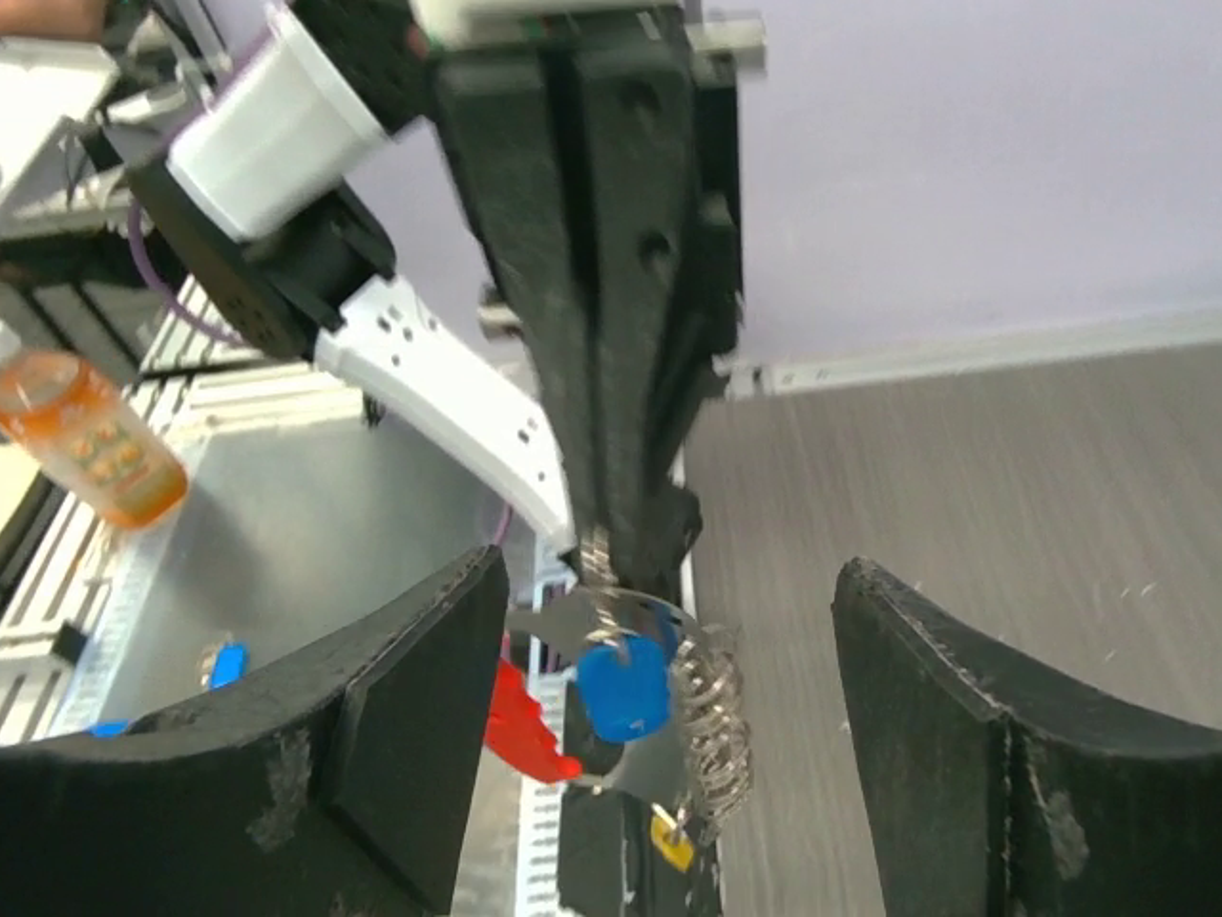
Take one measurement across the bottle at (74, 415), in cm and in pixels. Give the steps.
Real span ≈ 7.8 cm
Opposite edges: (35, 456), (108, 380)
Span in the image = sqrt((108 - 35)^2 + (456 - 380)^2) = 105 px
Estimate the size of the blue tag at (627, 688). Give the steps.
Real span ≈ 2.2 cm
Opposite edges: (585, 703), (668, 674)
Span in the image = sqrt((668 - 585)^2 + (703 - 674)^2) = 88 px
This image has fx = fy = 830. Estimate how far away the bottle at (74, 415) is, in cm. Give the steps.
Depth = focal length * real span / span in the image = 830 * 7.8 / 105 = 61.7 cm
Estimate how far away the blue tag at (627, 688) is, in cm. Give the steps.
Depth = focal length * real span / span in the image = 830 * 2.2 / 88 = 20.8 cm
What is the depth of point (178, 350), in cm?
90.6
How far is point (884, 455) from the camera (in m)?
0.711
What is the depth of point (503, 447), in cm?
50.1
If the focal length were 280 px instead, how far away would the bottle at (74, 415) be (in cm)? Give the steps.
Depth = focal length * real span / span in the image = 280 * 7.8 / 105 = 20.8 cm
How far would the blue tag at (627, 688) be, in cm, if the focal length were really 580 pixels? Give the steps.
Depth = focal length * real span / span in the image = 580 * 2.2 / 88 = 14.5 cm
